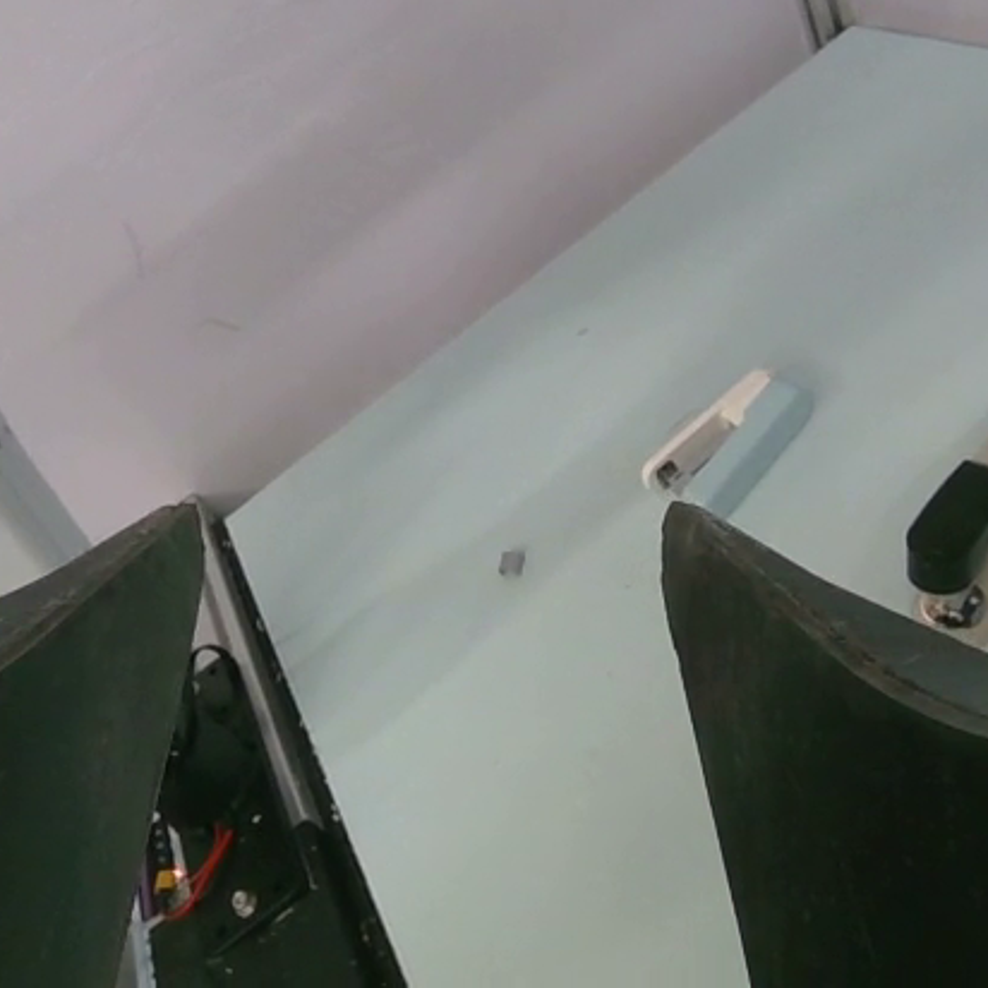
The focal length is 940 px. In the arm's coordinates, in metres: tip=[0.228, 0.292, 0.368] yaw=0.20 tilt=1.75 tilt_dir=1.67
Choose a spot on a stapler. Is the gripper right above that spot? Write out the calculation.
Stapler: at (720, 454)
Where the gripper would land: below the picture
Gap right in the picture ≈ 0.027 m
Gap up in the picture ≈ 0.306 m
Picture right, in the arm's axes = (cos(yaw), sin(yaw)) = (cos(0.20), sin(0.20)) = (0.980, 0.199)
Picture up, in the arm's axes = (-sin(yaw), cos(yaw)) = (-0.199, 0.980)
Move = gap right × picture right + gap up × picture up = 0.027 × (0.980, 0.199) + 0.306 × (-0.199, 0.980) = (-0.034, 0.305) m
New position = tip + move = (0.228, 0.292) + (-0.034, 0.305) = (0.194, 0.597) m
Distance to move = √((-0.034)² + 0.305²) = 0.307 m
Lined up (within 0.02 m)? 0.307 ≥ 0.02, so no
